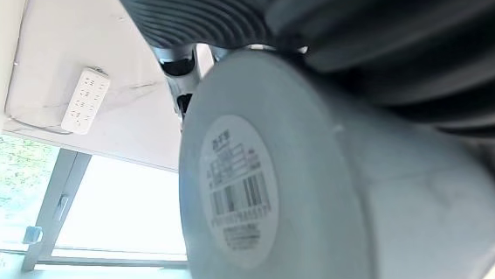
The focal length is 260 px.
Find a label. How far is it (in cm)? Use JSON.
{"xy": [237, 175], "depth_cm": 7.9}
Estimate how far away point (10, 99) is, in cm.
65.8
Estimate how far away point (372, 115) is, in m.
0.060
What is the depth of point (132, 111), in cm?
76.5
